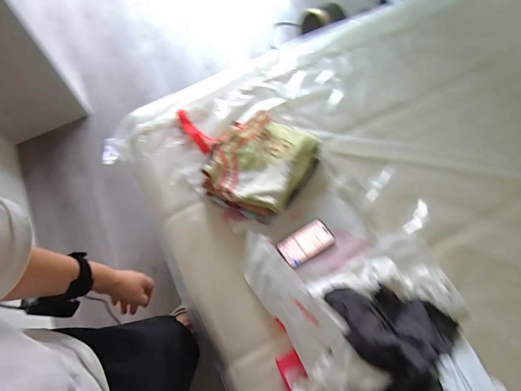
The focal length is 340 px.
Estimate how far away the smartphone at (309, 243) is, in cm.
92.7
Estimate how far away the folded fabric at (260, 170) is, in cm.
99.8
